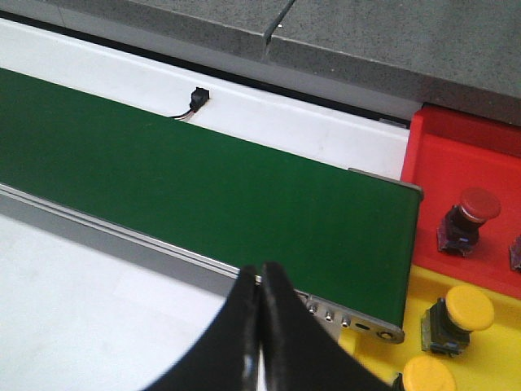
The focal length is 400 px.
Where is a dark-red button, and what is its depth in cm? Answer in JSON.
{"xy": [476, 208], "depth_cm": 38.5}
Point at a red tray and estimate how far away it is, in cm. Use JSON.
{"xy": [440, 163], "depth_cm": 52.6}
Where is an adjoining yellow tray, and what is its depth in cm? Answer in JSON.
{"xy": [378, 351], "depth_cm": 37.2}
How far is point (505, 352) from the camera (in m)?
0.373
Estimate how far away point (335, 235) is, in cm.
37.2
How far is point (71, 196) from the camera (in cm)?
39.0
